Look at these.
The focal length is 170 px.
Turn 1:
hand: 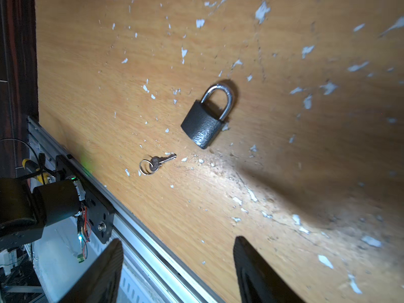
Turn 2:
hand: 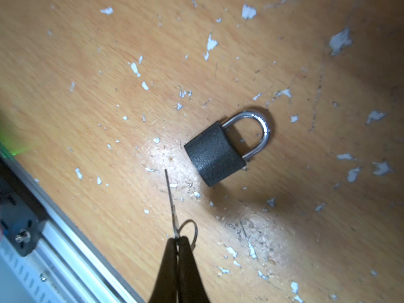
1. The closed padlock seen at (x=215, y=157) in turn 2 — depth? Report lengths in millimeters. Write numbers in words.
one hundred eight millimetres
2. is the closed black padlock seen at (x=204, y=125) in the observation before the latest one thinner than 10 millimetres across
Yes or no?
no
